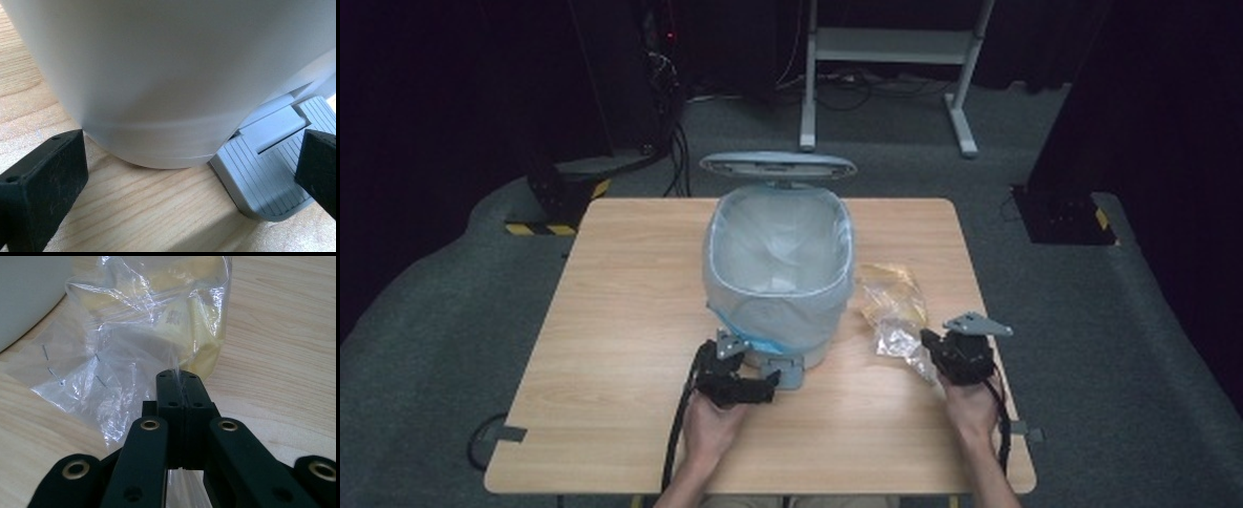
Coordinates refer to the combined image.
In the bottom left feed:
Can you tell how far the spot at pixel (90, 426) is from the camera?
14.3 centimeters
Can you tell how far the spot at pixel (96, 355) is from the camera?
17.2 centimeters
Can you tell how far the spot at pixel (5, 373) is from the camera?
17.0 centimeters
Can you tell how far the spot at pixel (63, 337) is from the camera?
18.7 centimeters
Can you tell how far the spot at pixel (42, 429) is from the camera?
14.6 centimeters
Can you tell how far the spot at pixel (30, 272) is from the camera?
17.1 centimeters
